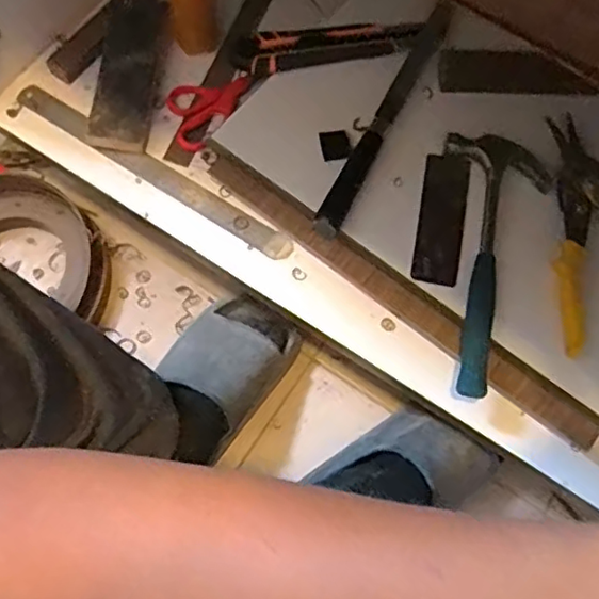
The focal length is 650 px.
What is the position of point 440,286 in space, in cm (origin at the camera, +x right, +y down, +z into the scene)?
(12.8, -1.2, 58.9)

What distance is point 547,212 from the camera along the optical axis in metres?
0.590

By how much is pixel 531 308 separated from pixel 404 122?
22.0cm

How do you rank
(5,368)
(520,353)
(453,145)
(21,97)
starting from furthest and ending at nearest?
(21,97) > (453,145) > (520,353) > (5,368)

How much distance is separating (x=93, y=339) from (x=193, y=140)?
274 millimetres

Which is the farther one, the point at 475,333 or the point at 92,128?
the point at 92,128

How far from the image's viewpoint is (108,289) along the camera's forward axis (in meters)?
0.770

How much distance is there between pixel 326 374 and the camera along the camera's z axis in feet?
2.465

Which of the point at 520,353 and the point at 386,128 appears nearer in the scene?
the point at 520,353

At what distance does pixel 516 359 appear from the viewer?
1.844ft

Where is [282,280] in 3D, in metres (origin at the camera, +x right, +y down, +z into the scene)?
(-0.016, -0.018, 0.638)

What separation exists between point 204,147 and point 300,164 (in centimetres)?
12.2

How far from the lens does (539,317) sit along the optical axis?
1.861ft

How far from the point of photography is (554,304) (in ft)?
1.869

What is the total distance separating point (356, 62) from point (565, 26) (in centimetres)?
47.8

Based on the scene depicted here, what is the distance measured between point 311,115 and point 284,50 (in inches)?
3.08

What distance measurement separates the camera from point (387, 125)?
0.632 metres

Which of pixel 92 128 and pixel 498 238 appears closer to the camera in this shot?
pixel 498 238

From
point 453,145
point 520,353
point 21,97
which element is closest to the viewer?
point 520,353

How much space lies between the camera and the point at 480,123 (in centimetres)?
64.3

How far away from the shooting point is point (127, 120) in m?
0.666

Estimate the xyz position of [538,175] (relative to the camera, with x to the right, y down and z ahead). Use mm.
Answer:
(221, -115, 599)

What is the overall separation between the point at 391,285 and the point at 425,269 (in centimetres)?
3.4
